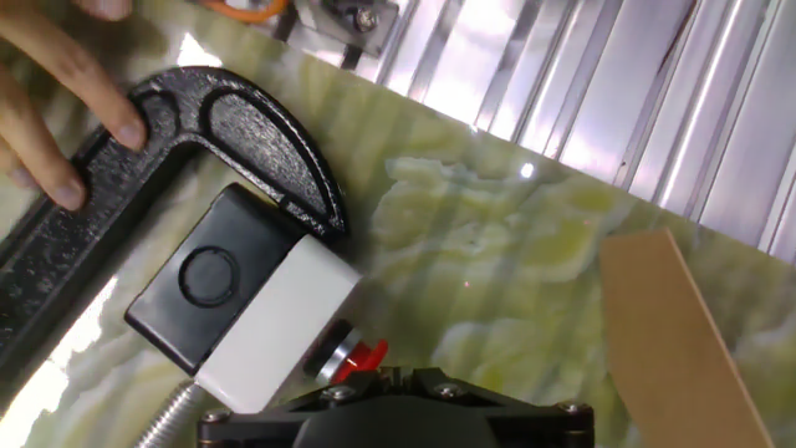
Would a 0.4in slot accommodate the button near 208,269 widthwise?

Nope

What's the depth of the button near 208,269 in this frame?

22.6cm

